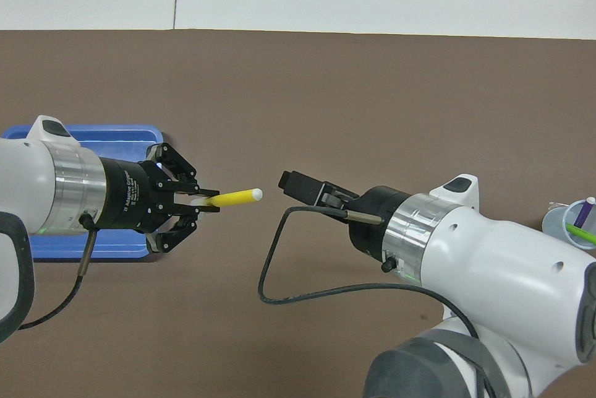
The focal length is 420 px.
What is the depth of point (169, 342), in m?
0.83
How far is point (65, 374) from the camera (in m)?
0.82
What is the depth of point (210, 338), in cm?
83.4
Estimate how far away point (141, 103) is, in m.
0.90
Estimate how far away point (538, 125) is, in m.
0.91
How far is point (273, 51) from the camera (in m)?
0.93
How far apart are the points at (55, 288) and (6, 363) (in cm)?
16.3
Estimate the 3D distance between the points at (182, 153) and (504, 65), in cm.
72.0
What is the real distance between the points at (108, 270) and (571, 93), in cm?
103.9
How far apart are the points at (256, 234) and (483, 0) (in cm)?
71.7
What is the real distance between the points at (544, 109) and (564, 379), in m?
0.56
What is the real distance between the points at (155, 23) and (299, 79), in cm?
34.2
